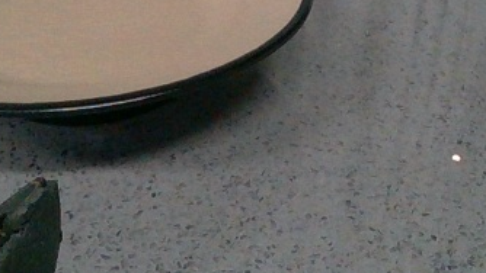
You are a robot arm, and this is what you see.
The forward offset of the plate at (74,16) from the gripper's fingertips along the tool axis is 220 mm.
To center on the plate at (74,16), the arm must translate left.
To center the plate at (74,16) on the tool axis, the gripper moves 98 mm to the left and 68 mm down.
